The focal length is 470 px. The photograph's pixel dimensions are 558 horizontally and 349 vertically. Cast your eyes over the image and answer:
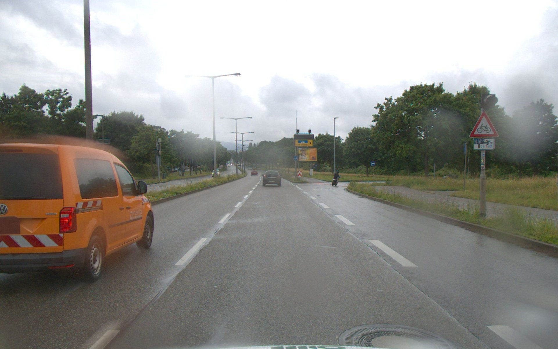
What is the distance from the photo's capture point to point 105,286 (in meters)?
6.07

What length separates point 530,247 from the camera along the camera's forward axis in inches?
378

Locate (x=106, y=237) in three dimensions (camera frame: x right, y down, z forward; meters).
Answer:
(-2.52, 0.89, 6.68)

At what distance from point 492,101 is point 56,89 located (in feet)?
199

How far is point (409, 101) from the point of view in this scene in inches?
2350

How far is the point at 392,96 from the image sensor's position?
2493 inches

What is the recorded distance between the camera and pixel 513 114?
72.5 m

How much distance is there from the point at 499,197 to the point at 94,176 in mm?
18876

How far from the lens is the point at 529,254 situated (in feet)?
28.8

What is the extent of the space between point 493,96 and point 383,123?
760 inches

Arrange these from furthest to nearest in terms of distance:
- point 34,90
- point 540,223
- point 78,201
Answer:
point 34,90, point 540,223, point 78,201

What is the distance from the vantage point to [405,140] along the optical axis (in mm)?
58901

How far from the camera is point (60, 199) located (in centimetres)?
526

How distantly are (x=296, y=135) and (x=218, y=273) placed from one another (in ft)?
167

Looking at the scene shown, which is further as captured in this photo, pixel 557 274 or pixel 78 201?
pixel 557 274

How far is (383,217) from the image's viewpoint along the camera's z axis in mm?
15198

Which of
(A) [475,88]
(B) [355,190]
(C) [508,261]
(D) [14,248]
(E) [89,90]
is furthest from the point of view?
(A) [475,88]

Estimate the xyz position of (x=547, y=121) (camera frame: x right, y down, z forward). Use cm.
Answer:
(3881, -703, 6905)

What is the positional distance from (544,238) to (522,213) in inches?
81.6

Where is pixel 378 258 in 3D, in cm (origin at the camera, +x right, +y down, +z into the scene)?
(165, 142, 810)

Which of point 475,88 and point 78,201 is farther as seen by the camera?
point 475,88

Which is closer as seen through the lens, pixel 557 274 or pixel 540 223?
pixel 557 274

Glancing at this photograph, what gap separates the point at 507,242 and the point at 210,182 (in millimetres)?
31008
